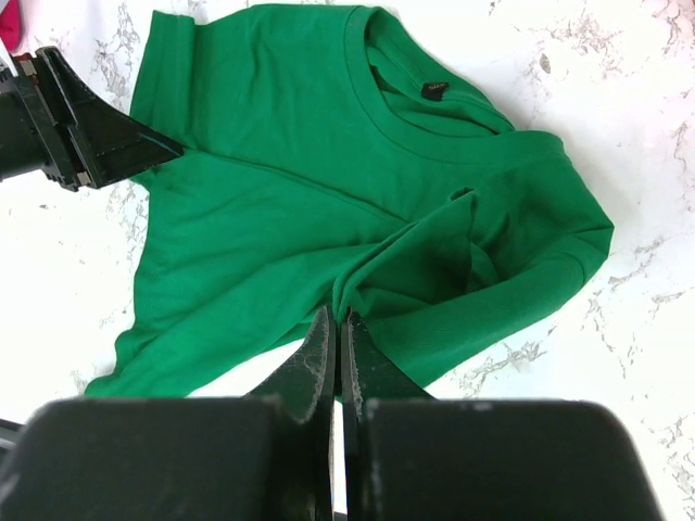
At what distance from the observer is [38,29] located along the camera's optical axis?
479 mm

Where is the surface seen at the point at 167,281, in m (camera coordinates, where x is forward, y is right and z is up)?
(0.415, -0.174, -0.020)

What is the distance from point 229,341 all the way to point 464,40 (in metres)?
0.310

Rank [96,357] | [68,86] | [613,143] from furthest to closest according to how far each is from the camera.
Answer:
[96,357] > [68,86] > [613,143]

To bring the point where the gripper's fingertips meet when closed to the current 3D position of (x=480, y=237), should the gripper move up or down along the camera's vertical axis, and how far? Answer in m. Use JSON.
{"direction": "up", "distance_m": 0.036}

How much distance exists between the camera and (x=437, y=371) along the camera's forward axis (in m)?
0.172

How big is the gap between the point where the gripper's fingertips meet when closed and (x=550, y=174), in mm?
179

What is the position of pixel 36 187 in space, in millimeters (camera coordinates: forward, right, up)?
(502, -370, 89)

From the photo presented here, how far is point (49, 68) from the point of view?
0.965 ft

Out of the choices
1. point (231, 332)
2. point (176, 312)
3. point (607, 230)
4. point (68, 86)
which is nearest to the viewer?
point (607, 230)

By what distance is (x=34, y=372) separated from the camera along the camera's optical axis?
53.3cm

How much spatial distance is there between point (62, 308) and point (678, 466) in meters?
0.602

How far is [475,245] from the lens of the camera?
0.264 metres

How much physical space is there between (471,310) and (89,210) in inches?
17.79

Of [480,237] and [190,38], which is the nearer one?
[480,237]

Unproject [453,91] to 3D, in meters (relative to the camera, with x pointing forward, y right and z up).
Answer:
(0.289, 0.074, 0.116)

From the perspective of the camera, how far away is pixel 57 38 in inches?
18.46

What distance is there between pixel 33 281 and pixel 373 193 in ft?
1.493

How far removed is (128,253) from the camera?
449 mm

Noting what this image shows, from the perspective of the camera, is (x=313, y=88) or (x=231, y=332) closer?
(x=313, y=88)

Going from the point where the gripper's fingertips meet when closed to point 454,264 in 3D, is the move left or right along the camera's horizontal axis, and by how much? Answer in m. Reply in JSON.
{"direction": "right", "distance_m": 0.063}

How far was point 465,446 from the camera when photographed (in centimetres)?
3.2

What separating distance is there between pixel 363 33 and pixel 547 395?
0.958 feet

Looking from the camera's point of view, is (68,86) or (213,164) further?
(213,164)

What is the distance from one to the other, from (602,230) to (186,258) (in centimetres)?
34.4

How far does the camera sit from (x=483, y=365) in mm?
312

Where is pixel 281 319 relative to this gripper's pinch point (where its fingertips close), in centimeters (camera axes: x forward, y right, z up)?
(20.6, -5.1, -2.8)
